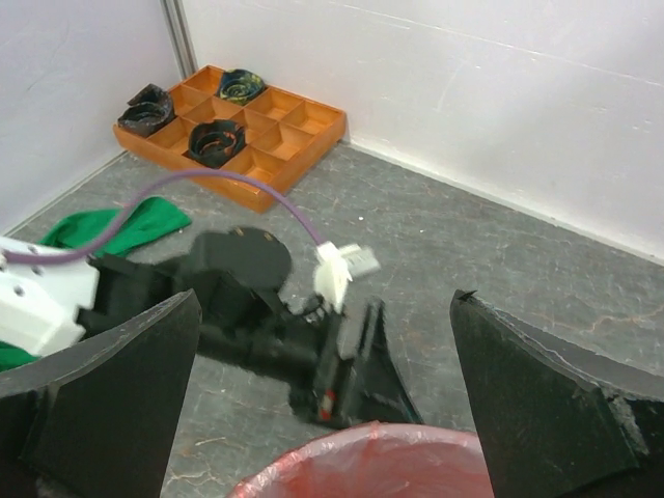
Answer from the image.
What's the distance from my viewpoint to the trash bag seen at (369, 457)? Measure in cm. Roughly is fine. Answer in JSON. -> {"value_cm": 25}
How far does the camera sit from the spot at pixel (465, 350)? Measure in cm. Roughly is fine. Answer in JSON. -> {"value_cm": 13}
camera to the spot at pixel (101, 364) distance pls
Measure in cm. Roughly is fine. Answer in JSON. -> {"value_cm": 9}
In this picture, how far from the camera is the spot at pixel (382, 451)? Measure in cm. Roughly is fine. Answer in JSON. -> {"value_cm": 25}
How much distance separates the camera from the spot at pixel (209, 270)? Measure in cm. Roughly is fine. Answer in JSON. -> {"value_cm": 29}
